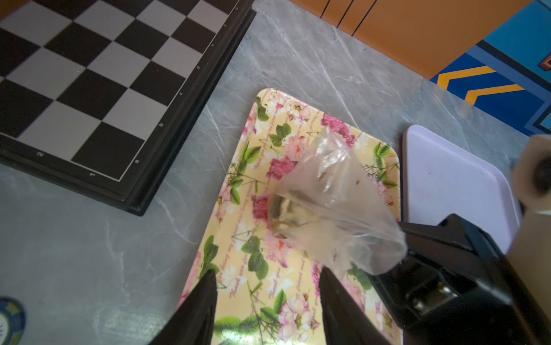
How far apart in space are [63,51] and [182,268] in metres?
0.200

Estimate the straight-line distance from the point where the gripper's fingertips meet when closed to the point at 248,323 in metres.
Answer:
0.104

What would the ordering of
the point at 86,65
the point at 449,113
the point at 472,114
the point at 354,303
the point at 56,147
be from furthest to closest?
1. the point at 472,114
2. the point at 449,113
3. the point at 86,65
4. the point at 56,147
5. the point at 354,303

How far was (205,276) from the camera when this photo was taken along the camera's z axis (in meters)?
0.087

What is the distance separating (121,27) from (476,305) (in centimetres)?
33.5

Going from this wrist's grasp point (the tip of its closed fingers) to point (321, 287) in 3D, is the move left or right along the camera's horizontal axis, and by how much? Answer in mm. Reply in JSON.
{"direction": "right", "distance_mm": 26}

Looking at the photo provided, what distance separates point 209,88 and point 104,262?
0.186m

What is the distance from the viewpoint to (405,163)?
0.920 feet

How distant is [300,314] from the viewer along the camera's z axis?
0.591 ft

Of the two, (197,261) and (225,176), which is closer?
(197,261)

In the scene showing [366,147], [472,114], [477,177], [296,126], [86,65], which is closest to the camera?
[86,65]

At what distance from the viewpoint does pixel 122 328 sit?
14.6cm

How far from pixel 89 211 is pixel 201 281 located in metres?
0.147

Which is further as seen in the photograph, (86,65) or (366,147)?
(366,147)

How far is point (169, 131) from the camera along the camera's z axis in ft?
0.548

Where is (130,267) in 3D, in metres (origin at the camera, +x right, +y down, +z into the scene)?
(-0.115, 0.076, 0.159)

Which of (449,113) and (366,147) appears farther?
(449,113)

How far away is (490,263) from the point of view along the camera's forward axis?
0.117 meters

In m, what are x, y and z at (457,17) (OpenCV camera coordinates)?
(0.320, -0.242, 0.328)

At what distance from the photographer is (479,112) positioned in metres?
0.417

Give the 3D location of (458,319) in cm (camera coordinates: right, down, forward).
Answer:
(11.2, 8.3, 11.5)

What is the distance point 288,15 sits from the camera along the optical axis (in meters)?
0.330

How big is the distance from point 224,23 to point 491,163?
516mm

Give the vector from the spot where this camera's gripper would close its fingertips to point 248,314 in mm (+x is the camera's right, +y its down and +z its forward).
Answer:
(-19, 68, 73)

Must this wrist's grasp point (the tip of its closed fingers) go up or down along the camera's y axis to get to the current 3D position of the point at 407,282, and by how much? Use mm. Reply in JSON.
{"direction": "down", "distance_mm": 24}

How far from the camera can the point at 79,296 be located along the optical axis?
14.5 centimetres

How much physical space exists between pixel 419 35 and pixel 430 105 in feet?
0.410
